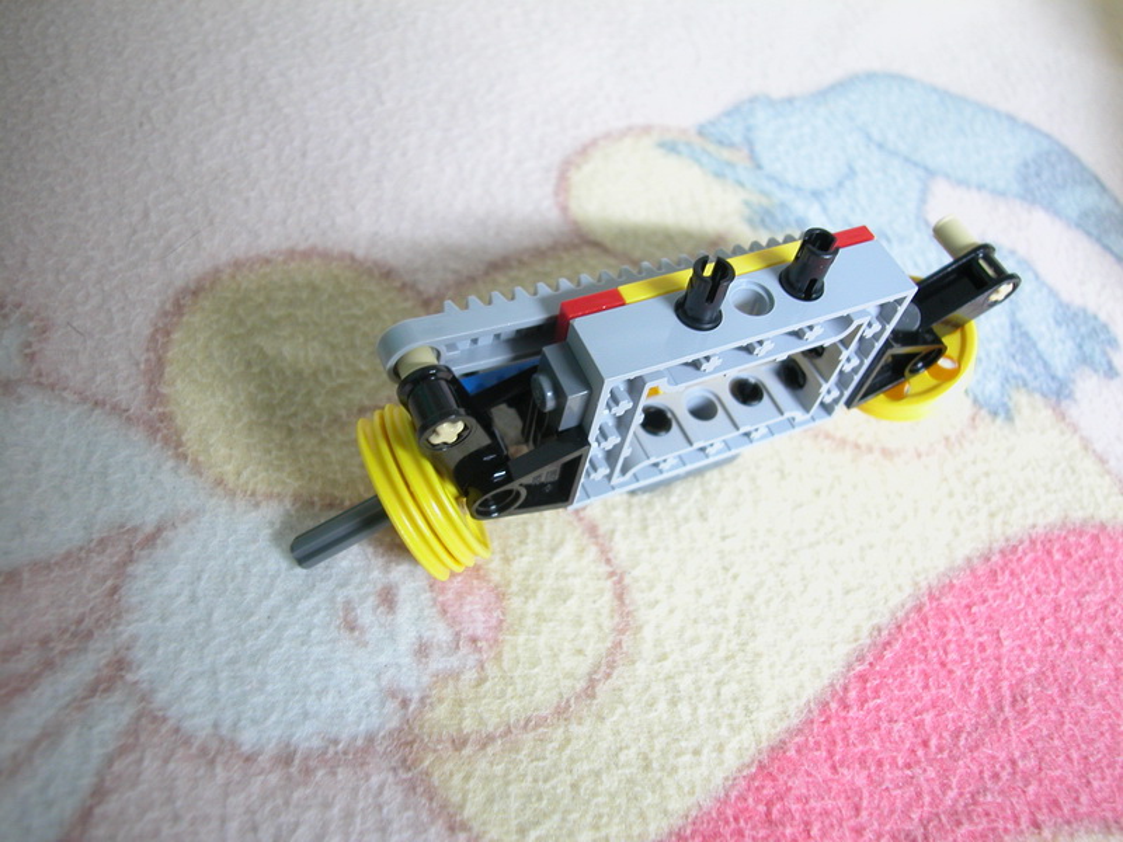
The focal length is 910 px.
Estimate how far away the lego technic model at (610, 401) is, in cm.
13.1
